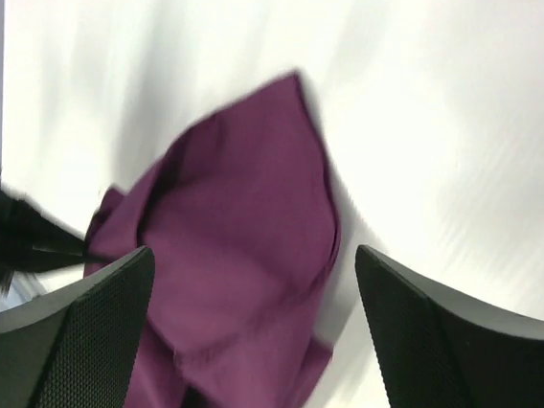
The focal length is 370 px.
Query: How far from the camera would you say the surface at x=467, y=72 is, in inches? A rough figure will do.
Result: 8in
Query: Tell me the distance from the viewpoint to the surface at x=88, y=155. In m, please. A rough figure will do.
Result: 0.44m
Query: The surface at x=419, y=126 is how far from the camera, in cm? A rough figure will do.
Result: 22cm
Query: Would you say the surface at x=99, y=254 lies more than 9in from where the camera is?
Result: yes
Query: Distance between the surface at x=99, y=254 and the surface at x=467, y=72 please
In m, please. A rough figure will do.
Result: 0.30m
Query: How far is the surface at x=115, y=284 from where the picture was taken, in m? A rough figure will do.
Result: 0.10m
